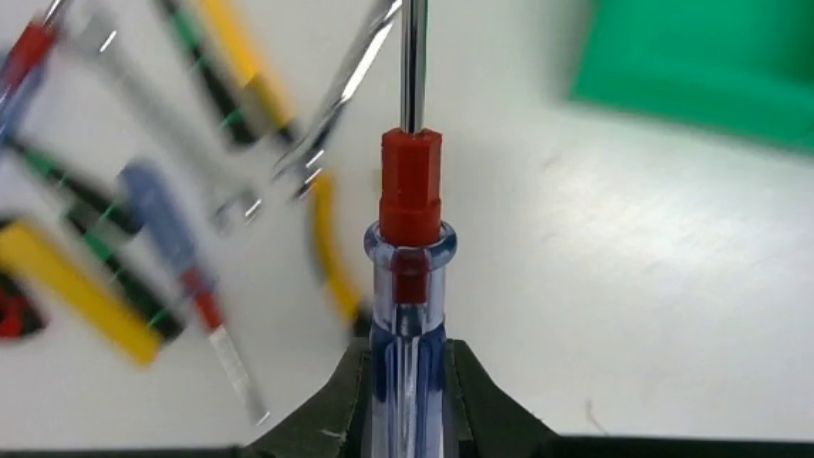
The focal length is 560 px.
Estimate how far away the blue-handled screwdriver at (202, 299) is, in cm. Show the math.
Real size ≈ 16.6 cm
Edge pixels: (132, 163), (265, 419)
Size in the image = √((265 − 132)² + (419 − 163)²) = 288 px
Depth = focal length × real size ÷ size in the image = 560 × 16.6 ÷ 288 = 32.3 cm
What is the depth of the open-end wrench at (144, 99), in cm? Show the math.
Real size ≈ 14.2 cm
Edge pixels: (84, 27), (247, 221)
Size in the image = √((247 − 84)² + (221 − 27)²) = 253 px
Depth = focal length × real size ÷ size in the image = 560 × 14.2 ÷ 253 = 31.4 cm
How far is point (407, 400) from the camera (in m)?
0.126
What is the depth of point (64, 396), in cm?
34.5
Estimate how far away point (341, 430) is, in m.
0.087
